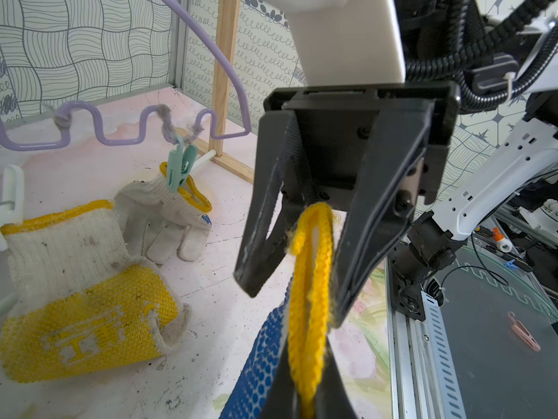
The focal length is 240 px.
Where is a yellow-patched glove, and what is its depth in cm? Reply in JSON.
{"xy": [76, 275], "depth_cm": 19.8}
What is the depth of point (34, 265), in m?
0.179
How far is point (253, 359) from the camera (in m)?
0.102
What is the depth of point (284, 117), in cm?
11.9
